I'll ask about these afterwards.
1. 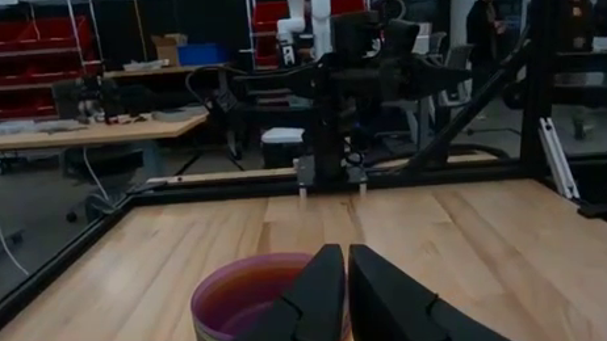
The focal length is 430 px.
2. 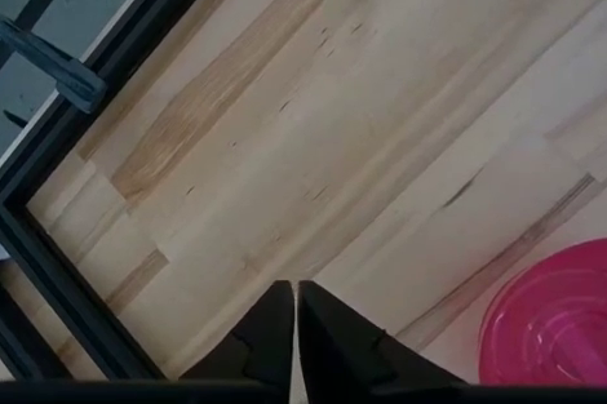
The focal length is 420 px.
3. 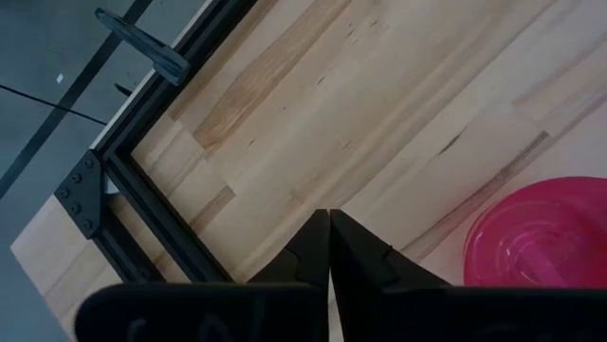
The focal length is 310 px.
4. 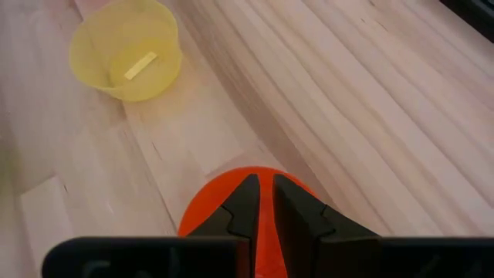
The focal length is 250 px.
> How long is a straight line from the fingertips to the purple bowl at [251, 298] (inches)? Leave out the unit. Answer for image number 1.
11.0
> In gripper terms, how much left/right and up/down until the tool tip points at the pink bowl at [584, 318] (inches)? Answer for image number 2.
right by 6.1; down by 2.3
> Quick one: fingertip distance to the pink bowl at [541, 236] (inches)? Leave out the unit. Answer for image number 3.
7.4
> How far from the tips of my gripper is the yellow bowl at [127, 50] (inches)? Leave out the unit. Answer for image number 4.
11.5
